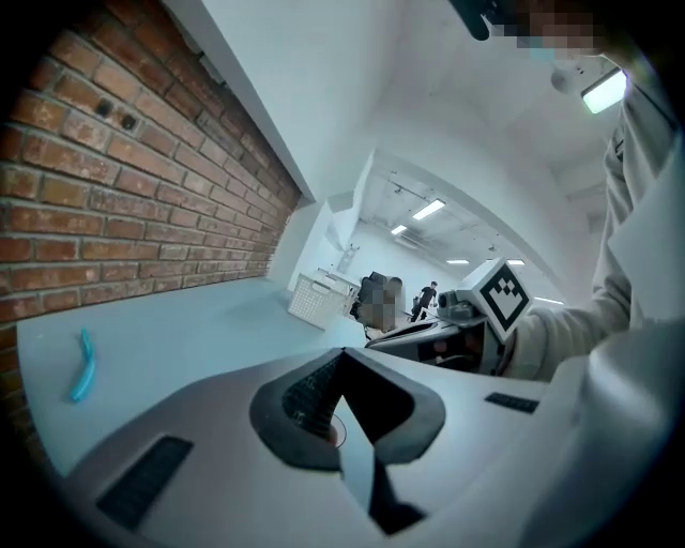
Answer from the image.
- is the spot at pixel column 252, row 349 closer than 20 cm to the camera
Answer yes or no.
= No
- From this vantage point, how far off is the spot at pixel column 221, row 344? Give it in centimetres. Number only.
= 36.9
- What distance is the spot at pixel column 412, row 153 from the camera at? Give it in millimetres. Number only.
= 1188
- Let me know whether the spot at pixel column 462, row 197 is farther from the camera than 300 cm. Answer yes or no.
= No
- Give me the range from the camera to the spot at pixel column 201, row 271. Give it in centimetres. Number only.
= 55.3
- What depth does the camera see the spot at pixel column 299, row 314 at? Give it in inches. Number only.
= 29.8
